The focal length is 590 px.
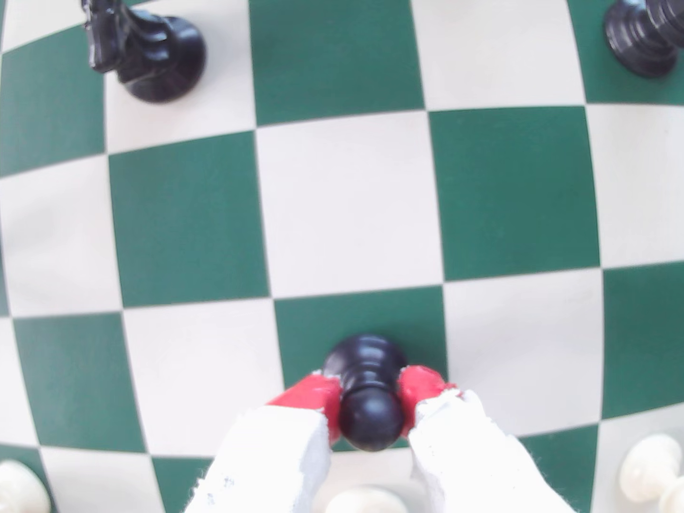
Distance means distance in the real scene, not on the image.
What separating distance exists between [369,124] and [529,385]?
67mm

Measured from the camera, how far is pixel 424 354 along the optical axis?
0.406 ft

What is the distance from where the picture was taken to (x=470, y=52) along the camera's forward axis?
0.385ft

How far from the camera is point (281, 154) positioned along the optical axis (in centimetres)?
12.3

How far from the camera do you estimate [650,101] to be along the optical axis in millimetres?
115

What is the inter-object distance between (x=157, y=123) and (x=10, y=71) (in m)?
0.052

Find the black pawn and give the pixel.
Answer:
(369, 394)

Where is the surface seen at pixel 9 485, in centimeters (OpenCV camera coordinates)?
(-9.4, 6.4, 12.7)

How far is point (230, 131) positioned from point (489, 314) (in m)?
0.068

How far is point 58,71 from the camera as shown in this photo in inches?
4.90

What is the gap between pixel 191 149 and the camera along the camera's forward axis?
0.124 meters

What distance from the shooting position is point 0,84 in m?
0.126

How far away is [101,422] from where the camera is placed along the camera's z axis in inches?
5.18

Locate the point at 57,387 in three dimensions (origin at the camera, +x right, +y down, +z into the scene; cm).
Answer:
(-7.4, 3.3, 13.2)

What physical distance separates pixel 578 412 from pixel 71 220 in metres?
0.128
